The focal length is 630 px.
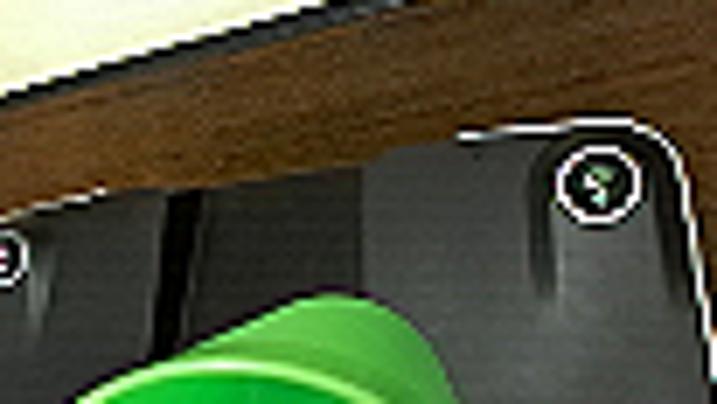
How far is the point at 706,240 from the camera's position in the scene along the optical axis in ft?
1.45

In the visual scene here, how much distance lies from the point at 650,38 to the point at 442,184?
281mm

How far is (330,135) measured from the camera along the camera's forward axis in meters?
0.78

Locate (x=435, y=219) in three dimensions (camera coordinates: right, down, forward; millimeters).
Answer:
(58, 13, 475)

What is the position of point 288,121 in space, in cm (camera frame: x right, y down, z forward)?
(-8.8, -10.1, 80.9)

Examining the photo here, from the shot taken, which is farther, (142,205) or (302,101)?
(302,101)

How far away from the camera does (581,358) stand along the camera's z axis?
0.41 m

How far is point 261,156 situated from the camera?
80.6 cm

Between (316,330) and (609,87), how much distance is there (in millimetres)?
500

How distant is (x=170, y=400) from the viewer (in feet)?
0.49

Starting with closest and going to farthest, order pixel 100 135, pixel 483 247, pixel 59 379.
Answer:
pixel 483 247 → pixel 59 379 → pixel 100 135

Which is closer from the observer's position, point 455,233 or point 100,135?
point 455,233

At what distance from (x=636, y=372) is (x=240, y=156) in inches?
22.17

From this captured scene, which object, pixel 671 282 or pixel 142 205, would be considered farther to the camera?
pixel 142 205

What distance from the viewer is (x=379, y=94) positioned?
0.78m

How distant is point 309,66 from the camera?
0.82 m

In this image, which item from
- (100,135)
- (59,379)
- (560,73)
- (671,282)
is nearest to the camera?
(671,282)

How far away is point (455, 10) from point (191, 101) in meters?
0.38

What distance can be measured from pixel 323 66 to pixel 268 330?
27.83 inches

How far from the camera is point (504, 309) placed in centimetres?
43.7

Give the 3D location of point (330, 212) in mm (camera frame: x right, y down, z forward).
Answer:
(-24, 10, 560)

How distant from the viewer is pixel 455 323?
1.464 ft

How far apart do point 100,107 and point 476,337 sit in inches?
27.81
